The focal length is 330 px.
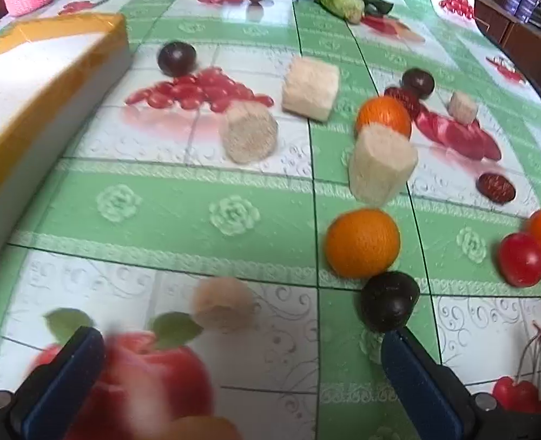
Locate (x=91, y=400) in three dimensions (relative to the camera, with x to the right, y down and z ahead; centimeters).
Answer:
(-6.6, 6.8, 9.8)

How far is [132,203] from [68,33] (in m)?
0.17

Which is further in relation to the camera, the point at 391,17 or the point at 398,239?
the point at 391,17

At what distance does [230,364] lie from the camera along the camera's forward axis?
116 millimetres

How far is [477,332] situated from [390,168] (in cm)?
9.3

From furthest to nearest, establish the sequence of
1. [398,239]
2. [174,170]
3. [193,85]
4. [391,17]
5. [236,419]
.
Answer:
[391,17]
[193,85]
[174,170]
[398,239]
[236,419]

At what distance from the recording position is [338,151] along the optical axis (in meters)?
0.19

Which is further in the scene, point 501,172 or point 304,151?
point 501,172

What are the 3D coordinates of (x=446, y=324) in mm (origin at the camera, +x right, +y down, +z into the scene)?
(84, 48, 136)

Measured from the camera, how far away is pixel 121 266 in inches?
5.17

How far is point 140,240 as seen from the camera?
14.0 centimetres

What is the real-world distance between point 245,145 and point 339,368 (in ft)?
0.37

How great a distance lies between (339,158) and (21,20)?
1.493 feet

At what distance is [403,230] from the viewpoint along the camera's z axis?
0.16m

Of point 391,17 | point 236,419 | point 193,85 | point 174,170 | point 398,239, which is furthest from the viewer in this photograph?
point 391,17

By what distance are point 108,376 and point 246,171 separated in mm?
118

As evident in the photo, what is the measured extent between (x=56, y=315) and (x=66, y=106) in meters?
0.11

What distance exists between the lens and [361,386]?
4.59 inches

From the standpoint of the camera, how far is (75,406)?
0.242 ft

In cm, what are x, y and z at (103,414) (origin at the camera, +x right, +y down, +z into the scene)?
(-6.1, 7.2, 9.6)

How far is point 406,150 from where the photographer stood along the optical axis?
15.3cm

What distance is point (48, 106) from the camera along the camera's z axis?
5.19 inches

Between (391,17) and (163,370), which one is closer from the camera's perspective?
(163,370)
